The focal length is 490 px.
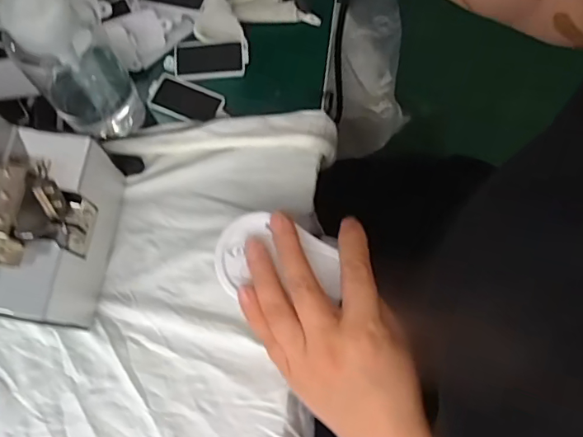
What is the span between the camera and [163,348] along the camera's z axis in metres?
0.356

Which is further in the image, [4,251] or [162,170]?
[162,170]

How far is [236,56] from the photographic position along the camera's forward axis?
1.376 feet

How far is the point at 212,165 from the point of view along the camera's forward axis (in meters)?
0.393

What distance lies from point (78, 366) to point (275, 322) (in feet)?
0.530

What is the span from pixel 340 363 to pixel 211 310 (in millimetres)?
119

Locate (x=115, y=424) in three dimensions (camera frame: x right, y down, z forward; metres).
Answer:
(-0.128, 0.149, 0.342)

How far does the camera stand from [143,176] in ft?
1.279

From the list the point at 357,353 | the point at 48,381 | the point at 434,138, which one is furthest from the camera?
the point at 434,138

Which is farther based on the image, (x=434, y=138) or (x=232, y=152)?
(x=434, y=138)

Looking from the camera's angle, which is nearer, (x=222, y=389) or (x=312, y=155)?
(x=222, y=389)

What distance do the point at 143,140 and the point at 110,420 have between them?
0.707 ft

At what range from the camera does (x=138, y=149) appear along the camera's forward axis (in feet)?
1.277

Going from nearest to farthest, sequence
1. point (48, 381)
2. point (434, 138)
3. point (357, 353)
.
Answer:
point (357, 353)
point (48, 381)
point (434, 138)

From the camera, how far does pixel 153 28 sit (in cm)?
40.9

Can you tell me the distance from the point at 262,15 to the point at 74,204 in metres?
0.231

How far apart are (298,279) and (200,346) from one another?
108 millimetres

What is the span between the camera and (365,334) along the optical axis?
0.290m

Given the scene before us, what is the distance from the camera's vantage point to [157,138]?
15.40 inches

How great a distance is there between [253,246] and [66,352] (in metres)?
0.168

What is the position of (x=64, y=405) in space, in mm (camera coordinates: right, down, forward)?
(-166, 137, 345)

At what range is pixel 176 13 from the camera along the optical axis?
41.4 cm

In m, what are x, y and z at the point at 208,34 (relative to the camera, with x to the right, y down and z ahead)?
(-0.073, -0.160, 0.424)
